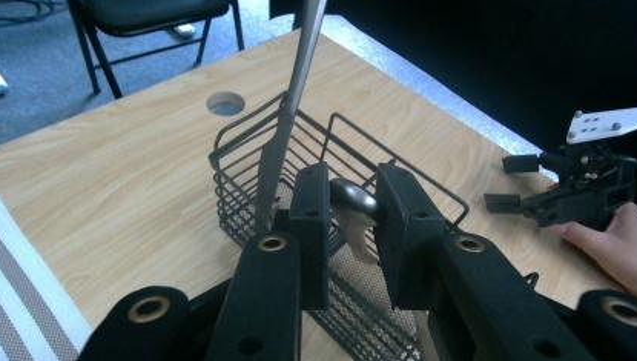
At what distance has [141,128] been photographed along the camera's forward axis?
395 millimetres

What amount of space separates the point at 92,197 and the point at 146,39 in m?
1.40

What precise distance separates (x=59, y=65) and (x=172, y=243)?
142.0 cm

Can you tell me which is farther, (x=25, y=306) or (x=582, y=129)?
(x=582, y=129)

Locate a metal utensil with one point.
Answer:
(352, 206)

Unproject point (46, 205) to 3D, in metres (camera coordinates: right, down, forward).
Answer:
(-0.261, 0.024, 0.319)

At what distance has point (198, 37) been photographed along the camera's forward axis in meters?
1.52

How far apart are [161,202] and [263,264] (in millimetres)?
314

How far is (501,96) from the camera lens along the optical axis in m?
1.22

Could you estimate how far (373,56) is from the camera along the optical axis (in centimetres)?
160.3

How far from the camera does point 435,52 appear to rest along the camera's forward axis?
1.32m

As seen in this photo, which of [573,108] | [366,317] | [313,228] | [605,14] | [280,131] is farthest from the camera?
[573,108]

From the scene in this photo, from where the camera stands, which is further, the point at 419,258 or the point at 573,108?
the point at 573,108

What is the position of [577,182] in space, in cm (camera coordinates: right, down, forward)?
(26.9, 0.2, 34.0)

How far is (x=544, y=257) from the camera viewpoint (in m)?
0.37

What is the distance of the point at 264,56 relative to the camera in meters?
0.52

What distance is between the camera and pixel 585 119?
1.080ft

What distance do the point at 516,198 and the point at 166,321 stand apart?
0.40m
